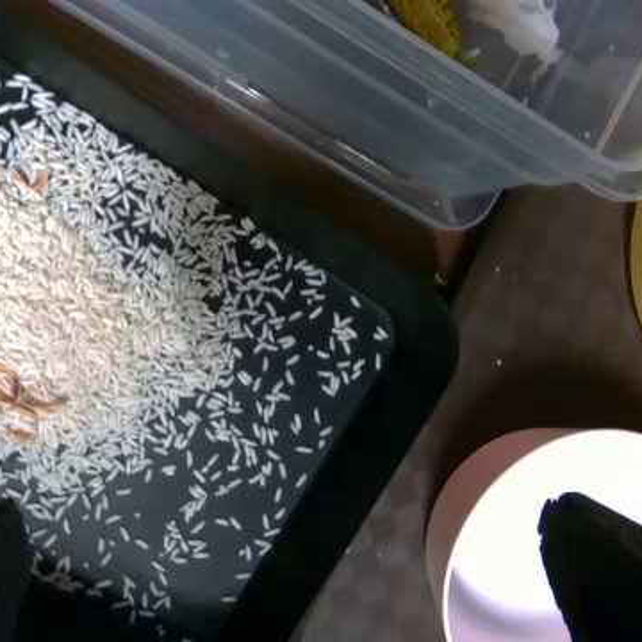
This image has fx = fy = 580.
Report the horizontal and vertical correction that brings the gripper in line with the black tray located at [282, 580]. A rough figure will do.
0.00m to the right; 0.13m down
